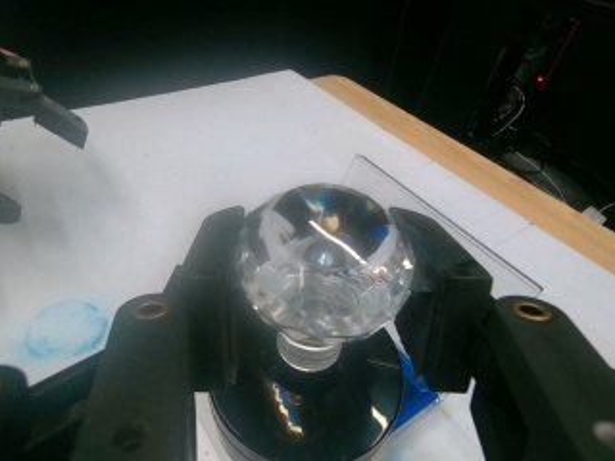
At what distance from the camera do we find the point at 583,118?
1.728 m

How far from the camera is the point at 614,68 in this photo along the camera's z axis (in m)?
1.591

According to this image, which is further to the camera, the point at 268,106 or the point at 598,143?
the point at 598,143

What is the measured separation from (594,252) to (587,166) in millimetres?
1604

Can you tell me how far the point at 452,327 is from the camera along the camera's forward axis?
0.079m

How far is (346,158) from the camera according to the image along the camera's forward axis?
45.4 cm

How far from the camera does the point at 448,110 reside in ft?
5.120

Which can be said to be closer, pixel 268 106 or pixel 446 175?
pixel 446 175

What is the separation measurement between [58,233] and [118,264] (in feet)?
0.203

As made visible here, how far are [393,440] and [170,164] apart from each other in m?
0.311

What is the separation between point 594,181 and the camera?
172.2 centimetres

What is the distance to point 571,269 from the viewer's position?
14.39 inches

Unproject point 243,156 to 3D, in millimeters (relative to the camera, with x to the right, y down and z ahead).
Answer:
(-68, -77, 433)

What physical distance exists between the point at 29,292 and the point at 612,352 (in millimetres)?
407

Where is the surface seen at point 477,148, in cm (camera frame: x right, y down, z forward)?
(72.3, -34.9, 182.8)

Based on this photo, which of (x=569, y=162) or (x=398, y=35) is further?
(x=569, y=162)

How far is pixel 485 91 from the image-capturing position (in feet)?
5.287

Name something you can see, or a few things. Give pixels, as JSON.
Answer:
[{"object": "faceted crystal knob", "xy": [321, 256]}]
